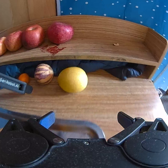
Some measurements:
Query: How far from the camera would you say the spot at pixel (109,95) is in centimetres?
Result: 21.3 cm.
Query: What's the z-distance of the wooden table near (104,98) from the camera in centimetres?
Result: 20.9 cm.
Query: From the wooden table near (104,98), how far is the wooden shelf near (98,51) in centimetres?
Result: 10.6 cm.
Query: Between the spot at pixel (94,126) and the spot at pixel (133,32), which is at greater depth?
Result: The spot at pixel (133,32).
